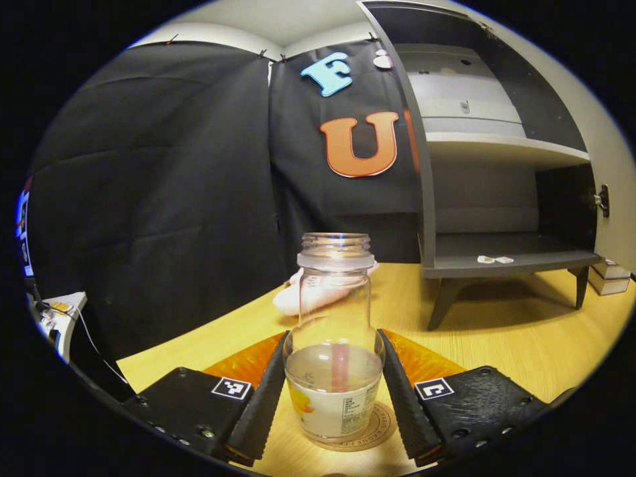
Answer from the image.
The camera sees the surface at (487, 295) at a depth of 0.342 m.
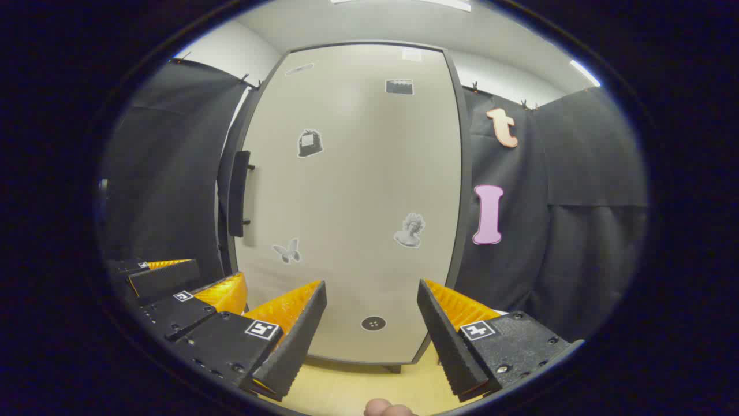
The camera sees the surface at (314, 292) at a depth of 0.125 m.
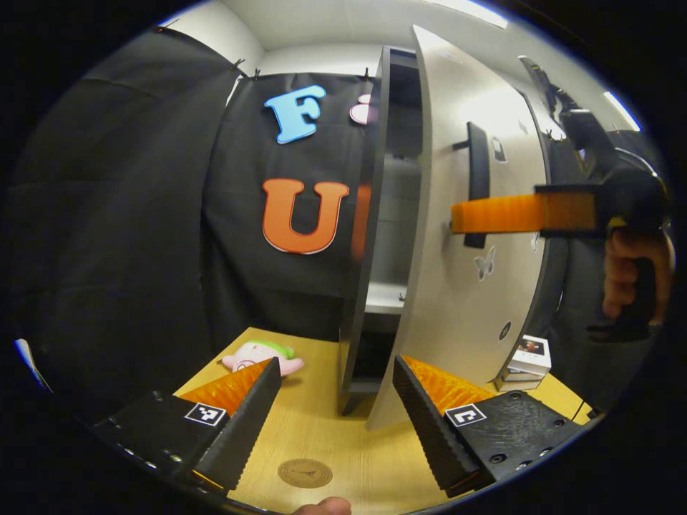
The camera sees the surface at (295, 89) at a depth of 0.715 m.
